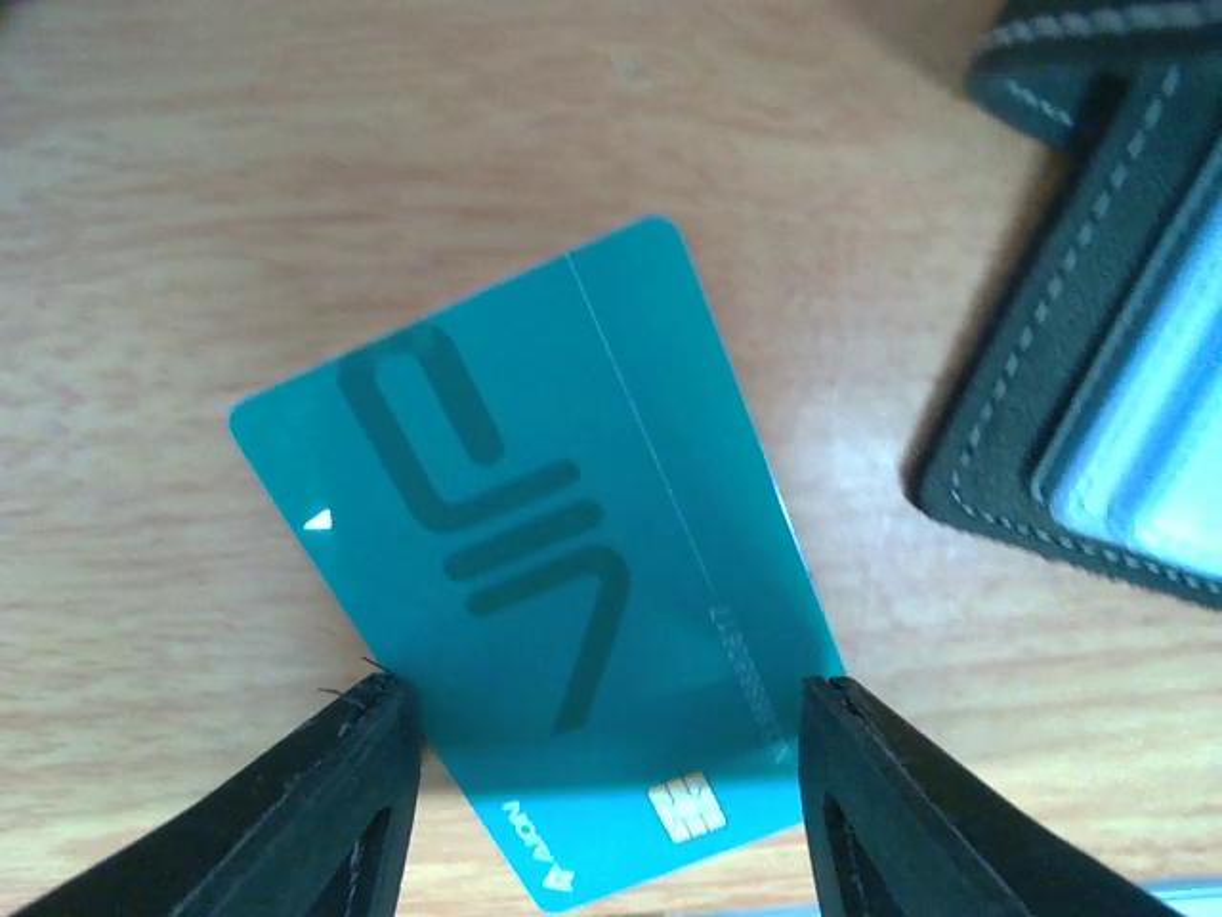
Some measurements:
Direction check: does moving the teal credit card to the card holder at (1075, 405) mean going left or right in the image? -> right
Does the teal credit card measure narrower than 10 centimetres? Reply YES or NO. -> YES
